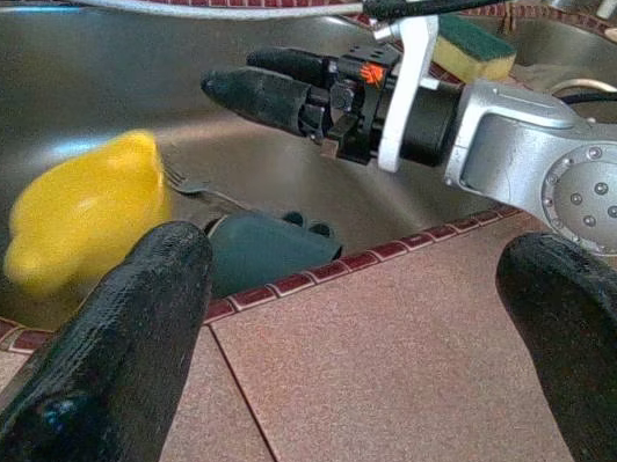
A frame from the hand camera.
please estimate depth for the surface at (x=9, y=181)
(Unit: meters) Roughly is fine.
0.37 m.
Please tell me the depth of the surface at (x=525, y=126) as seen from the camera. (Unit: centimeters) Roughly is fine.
22 cm.
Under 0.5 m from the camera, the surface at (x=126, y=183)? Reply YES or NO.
YES.
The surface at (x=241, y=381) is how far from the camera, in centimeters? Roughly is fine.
17 cm.
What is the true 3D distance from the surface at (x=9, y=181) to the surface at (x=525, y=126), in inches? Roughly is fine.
14 in.
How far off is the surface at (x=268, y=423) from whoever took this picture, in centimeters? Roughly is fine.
16 cm.
